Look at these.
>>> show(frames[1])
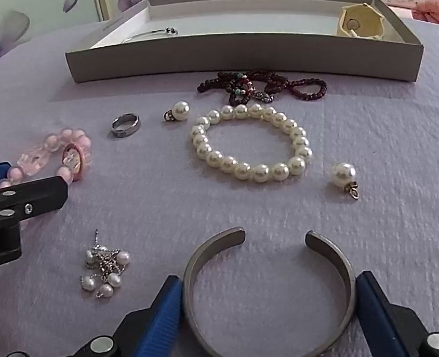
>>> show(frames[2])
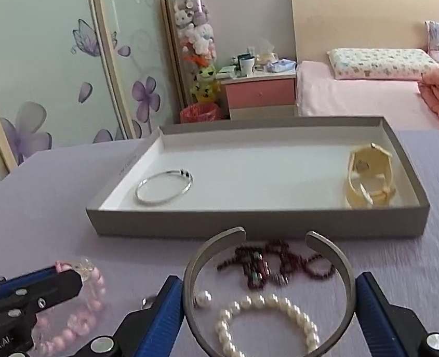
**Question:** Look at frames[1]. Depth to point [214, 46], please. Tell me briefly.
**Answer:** Its depth is about 23.9 cm.

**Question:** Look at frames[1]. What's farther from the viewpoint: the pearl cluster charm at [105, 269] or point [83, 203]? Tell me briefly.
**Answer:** Point [83, 203] sits farther back.

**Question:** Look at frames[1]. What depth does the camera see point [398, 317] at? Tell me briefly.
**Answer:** Approximately 7.2 cm.

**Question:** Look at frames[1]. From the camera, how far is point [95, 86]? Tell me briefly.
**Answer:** The camera is 27.9 cm from point [95, 86].

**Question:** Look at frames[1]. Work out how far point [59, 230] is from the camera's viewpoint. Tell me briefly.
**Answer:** It's 15.6 cm away.

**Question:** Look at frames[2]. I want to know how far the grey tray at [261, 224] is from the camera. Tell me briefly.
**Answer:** 25.6 cm from the camera.

